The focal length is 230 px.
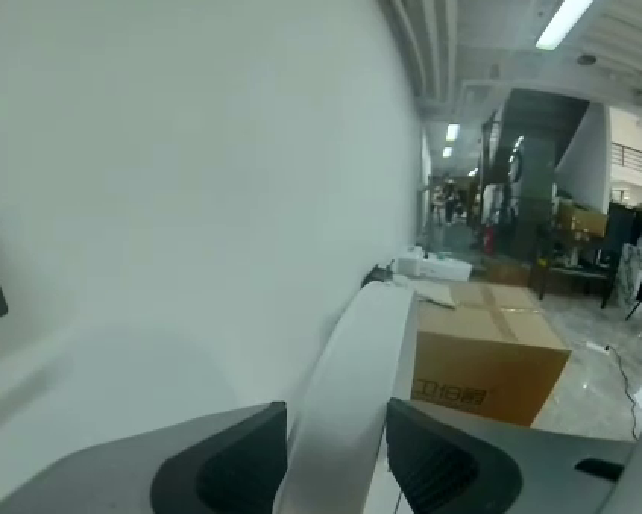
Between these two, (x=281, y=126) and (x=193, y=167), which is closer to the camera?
(x=193, y=167)

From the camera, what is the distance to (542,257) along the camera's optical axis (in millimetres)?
2451

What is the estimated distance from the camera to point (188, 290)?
318 mm

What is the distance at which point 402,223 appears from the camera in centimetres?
209.6

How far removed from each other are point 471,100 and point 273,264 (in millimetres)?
4101

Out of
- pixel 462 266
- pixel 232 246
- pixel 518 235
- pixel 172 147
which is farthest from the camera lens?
pixel 518 235

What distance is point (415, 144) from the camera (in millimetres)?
2719

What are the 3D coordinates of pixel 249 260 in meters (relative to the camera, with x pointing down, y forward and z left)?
(0.004, 0.432, 0.137)

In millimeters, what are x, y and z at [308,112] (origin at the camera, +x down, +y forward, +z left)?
(-391, 581, 35)

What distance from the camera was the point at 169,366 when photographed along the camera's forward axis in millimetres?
278

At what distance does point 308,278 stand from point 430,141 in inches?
160.22

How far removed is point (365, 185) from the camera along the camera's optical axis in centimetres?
103.6

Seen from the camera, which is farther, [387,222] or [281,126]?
[387,222]

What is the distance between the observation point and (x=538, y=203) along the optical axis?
244.6 cm

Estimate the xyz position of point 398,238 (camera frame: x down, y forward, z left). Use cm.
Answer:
(-16.6, 190.9, -66.1)

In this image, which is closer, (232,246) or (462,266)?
(232,246)

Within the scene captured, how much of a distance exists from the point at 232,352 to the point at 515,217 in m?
3.806

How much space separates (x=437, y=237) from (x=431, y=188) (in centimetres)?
81.6

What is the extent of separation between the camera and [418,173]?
320.0 cm

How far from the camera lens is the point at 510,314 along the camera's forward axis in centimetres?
73.4

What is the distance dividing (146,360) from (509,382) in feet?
3.189

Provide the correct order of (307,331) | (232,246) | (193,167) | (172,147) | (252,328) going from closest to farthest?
(172,147) < (193,167) < (232,246) < (252,328) < (307,331)

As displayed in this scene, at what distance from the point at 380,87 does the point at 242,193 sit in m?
1.309
